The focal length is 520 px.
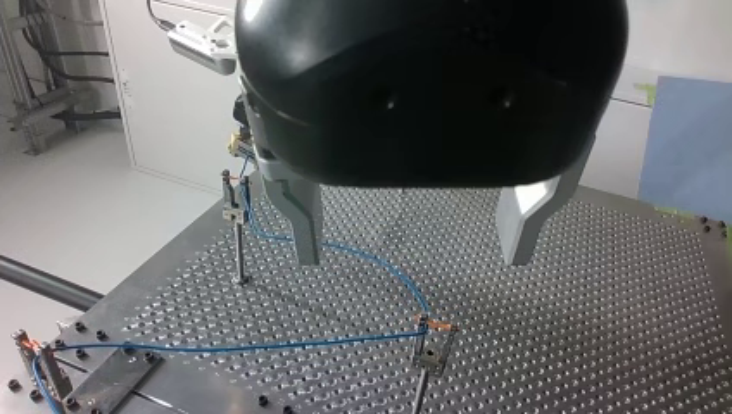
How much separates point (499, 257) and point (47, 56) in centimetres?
212.7

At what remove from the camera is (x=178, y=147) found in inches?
77.98

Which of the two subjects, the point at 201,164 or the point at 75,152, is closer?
the point at 201,164

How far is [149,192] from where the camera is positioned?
6.632 feet

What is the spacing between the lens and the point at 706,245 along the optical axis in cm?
89.0

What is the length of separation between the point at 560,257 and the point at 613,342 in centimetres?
16.9

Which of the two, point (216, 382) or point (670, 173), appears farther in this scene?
point (670, 173)

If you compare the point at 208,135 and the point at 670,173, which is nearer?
the point at 670,173

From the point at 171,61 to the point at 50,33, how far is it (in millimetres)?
717

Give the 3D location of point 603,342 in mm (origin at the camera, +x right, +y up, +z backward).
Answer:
(302, -155, -686)

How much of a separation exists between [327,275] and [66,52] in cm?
197.1

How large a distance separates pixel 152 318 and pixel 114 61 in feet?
5.055

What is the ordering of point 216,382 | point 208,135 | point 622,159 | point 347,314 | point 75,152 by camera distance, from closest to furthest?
point 216,382
point 347,314
point 622,159
point 208,135
point 75,152

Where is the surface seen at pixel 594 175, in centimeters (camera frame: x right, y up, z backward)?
(60.1, 13.0, -141.9)

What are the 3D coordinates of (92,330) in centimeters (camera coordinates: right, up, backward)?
(-32.8, -12.6, -61.9)

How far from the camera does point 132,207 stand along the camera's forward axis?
193.7 centimetres

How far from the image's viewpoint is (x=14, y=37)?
2.031m

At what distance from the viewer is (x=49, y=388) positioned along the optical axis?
42.0 cm

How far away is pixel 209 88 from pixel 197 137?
0.218 m

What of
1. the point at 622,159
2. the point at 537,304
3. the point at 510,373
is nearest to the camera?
the point at 510,373

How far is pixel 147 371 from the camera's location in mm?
579

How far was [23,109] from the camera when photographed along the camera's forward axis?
6.880 ft

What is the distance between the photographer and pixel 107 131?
2.339m
